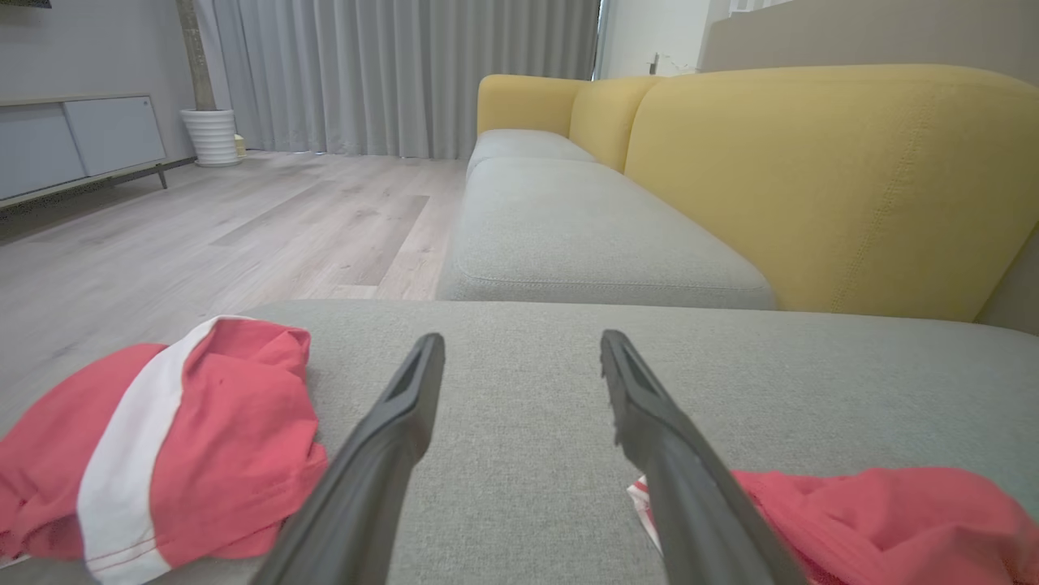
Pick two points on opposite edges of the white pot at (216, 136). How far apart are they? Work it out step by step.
Physical span ≈ 27.8 cm
Edges: (192, 139), (234, 134)
Span in the image = sqrt((234 - 192)^2 + (139 - 134)^2) = 42 px
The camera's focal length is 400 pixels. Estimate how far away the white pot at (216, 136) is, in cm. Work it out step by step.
Distance = focal length * physical span / span in the image = 400 * 27.8 / 42 = 264.8 cm
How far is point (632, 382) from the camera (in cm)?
8.6
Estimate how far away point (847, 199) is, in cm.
58.1
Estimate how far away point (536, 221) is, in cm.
76.1
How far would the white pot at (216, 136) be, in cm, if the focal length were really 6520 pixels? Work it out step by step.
Distance = focal length * physical span / span in the image = 6520 * 27.8 / 42 = 4315.6 cm
